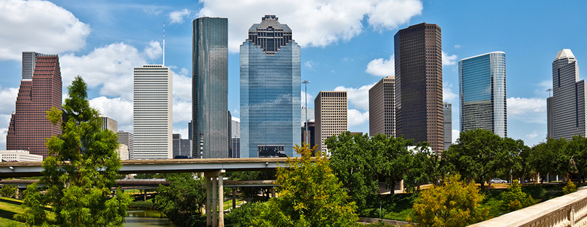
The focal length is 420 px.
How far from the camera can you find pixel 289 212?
65.6ft

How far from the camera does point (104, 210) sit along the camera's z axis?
2367cm

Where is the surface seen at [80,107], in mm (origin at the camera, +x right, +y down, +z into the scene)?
(-12964, -370, 25641)

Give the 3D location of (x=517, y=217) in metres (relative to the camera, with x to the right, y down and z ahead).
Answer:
(4.22, 1.97, 7.95)

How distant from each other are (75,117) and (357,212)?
40.3 m

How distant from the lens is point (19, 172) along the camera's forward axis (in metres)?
55.9

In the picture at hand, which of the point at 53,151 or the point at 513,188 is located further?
the point at 513,188

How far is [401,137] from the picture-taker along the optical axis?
6531cm

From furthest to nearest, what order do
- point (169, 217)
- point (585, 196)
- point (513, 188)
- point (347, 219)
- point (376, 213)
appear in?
point (169, 217) > point (376, 213) > point (513, 188) > point (347, 219) > point (585, 196)

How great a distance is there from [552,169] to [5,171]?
2941 inches

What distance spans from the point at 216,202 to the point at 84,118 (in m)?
40.2

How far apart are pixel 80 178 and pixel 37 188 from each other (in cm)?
303

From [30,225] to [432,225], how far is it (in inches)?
1067

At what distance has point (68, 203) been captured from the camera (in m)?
22.7

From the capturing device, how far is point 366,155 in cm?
5616

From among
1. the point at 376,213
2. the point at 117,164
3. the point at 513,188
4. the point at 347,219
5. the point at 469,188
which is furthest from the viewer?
the point at 376,213

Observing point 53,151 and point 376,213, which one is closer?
point 53,151

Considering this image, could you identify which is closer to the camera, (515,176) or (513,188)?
(513,188)

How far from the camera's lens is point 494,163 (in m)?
57.3

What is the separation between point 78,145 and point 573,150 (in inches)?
2549

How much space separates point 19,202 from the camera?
72625 mm

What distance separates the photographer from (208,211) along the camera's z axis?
64.1m

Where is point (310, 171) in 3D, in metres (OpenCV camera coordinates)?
(0.77, 2.71, 19.69)
